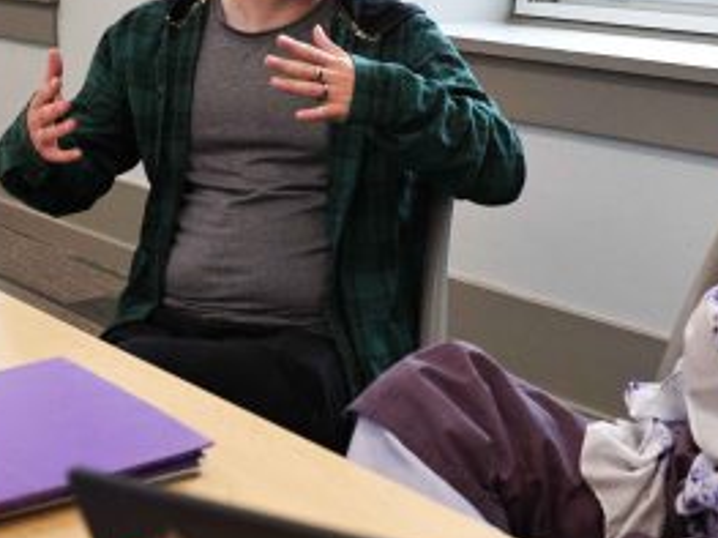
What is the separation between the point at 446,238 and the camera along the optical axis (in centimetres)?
179

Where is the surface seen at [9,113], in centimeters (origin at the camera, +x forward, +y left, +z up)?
(473, 122, 54)

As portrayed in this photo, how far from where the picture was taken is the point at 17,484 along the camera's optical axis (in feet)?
3.42

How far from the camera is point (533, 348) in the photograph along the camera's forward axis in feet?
9.49

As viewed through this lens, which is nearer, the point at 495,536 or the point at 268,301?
the point at 495,536

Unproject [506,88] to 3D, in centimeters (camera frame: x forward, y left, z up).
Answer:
(282, -30, 37)

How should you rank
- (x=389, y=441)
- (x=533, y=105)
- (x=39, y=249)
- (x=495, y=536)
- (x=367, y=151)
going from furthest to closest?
(x=39, y=249) → (x=533, y=105) → (x=367, y=151) → (x=389, y=441) → (x=495, y=536)

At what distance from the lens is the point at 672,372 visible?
4.77 ft

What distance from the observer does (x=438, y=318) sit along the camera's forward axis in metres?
1.81

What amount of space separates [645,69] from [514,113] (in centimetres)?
36

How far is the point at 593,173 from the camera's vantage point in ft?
8.90

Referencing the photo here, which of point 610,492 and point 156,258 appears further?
point 156,258

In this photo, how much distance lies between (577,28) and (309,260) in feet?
4.45

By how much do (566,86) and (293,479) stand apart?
1724 mm

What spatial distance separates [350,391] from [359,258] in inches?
6.9

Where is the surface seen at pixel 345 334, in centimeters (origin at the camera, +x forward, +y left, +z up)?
(179, 2, -9)

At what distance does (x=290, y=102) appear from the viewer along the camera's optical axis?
184 cm

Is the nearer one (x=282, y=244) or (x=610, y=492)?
(x=610, y=492)

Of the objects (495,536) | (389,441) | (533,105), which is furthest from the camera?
(533,105)

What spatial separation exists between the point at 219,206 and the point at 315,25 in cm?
28

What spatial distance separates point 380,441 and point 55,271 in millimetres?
2952

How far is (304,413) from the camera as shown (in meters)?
1.71

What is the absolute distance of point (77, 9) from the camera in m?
4.17
